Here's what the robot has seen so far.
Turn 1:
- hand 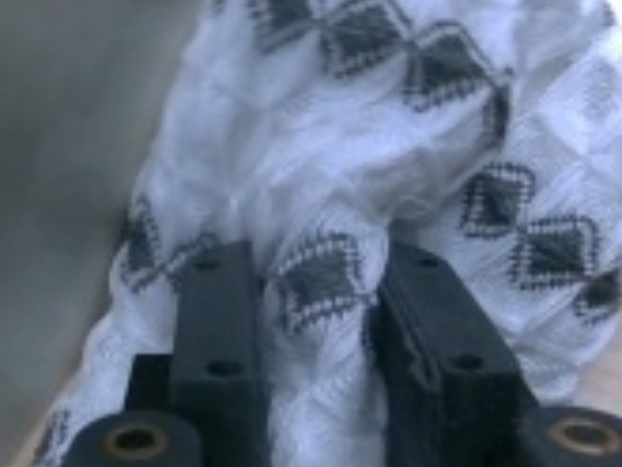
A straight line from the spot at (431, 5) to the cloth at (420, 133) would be 1.5 cm long.
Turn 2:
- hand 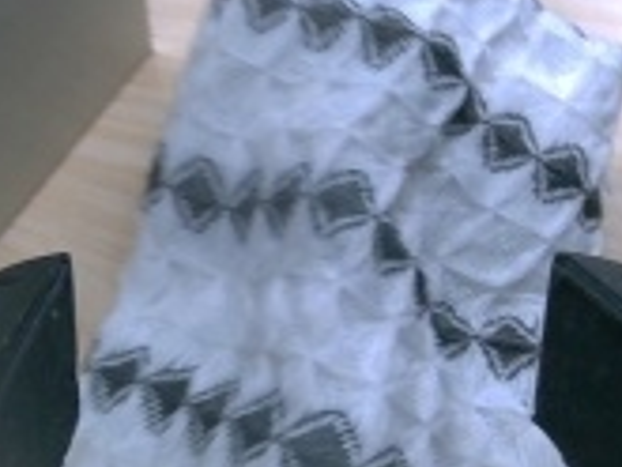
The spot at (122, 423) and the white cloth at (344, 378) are 3.8 cm apart.
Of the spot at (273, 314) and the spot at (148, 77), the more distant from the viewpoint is the spot at (148, 77).
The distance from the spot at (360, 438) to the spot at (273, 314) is 2.4 cm.
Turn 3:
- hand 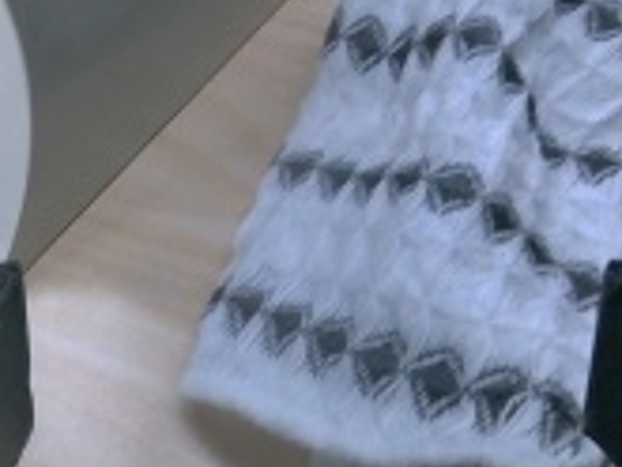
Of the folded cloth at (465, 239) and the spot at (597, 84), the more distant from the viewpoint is the spot at (597, 84).
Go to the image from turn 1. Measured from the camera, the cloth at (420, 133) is 9.2 cm away.
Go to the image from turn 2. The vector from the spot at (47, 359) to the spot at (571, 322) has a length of 5.7 cm.
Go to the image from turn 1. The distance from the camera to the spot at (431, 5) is 9.5 cm.
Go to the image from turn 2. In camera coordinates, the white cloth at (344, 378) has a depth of 11.1 cm.
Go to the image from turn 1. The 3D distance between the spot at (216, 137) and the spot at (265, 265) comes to 1.6 cm.
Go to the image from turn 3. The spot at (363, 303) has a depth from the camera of 14.8 cm.
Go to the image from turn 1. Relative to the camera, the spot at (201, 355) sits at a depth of 7.4 cm.
